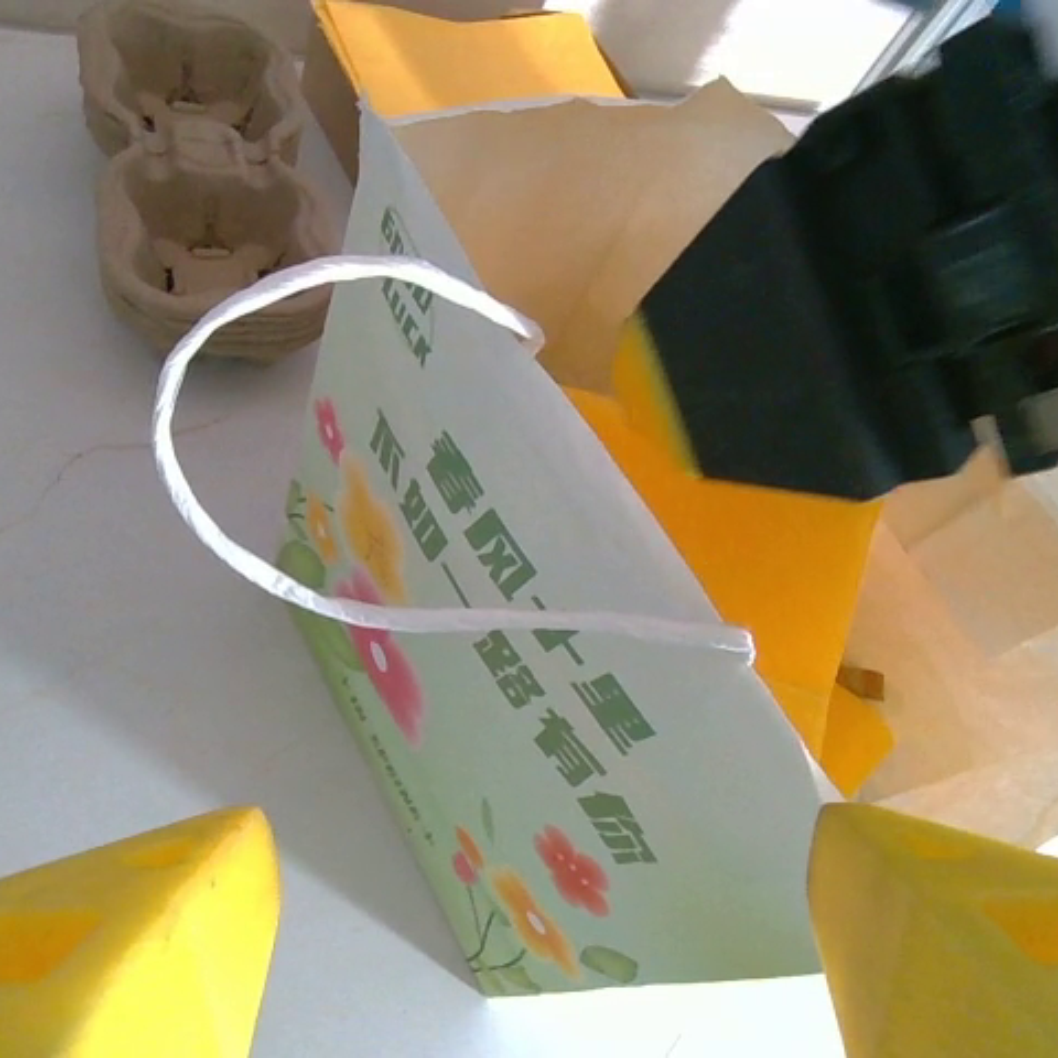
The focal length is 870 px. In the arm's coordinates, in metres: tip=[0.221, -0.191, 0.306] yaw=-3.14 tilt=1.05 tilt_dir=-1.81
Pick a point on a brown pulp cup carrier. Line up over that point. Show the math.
Brown pulp cup carrier: pixel (206, 208)
Going straight down, the gripper lands at: (244, 998)
Error right in the image ≈ -0.081 m
Error up in the image ≈ 0.343 m
Image right, in the arm's axes = (cos(yaw), sin(yaw)) = (cos(-3.14), sin(-3.14)) = (-1.000, -0.002)
Image up, in the arm's axes = (-sin(yaw), cos(yaw)) = (0.002, -1.000)
Move = error right × image right + error up × image up = -0.081 × (-1.000, -0.002) + 0.343 × (0.002, -1.000) = (0.082, -0.343) m
New position = tip + move = (0.221, -0.191) + (0.082, -0.343) = (0.303, -0.534) m
Length of the move = √(0.082² + (-0.343)²) = 0.353 m
Lined up before moving (within 0.02 m)? 0.353 ≥ 0.02, so no
